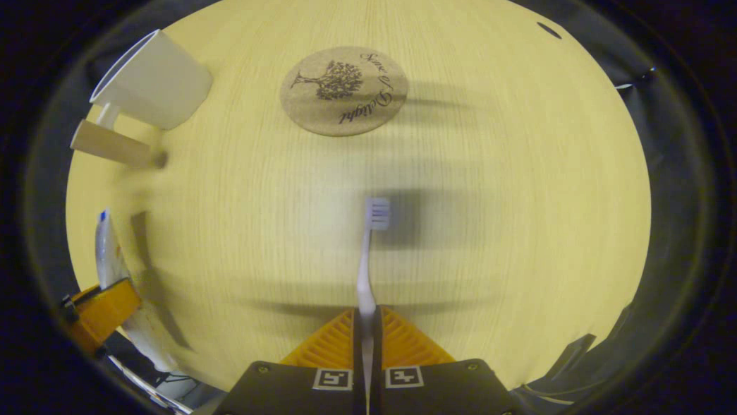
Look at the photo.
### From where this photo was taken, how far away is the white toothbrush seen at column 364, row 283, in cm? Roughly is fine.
16 centimeters

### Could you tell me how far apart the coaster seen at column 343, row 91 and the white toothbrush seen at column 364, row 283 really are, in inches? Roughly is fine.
7 inches

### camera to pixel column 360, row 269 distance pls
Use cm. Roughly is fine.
16 centimeters

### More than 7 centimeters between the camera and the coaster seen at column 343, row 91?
Yes

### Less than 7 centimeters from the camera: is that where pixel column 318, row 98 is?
No

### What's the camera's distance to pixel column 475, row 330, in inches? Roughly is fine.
6 inches

